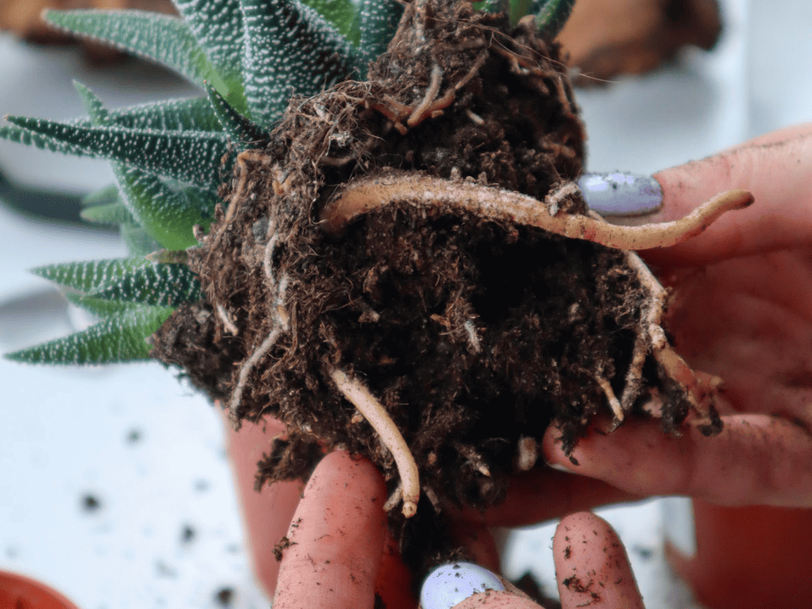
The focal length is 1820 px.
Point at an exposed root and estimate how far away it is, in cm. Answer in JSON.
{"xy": [513, 208], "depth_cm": 26.5}
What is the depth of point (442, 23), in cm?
27.7
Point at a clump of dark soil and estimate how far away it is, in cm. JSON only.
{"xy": [422, 269], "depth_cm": 27.2}
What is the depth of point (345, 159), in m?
0.267
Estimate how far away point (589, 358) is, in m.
0.274
